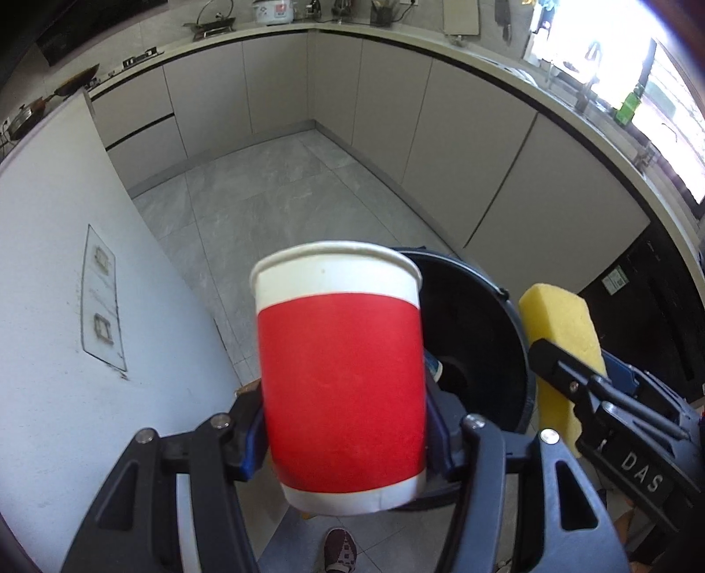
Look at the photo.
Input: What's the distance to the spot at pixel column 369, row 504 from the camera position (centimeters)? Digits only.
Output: 6.3
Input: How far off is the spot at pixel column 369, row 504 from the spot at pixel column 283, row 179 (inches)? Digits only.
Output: 58.6
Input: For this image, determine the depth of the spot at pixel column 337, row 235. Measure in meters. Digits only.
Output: 1.152
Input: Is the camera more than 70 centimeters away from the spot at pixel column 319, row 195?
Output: Yep
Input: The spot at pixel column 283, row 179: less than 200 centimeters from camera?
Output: Yep
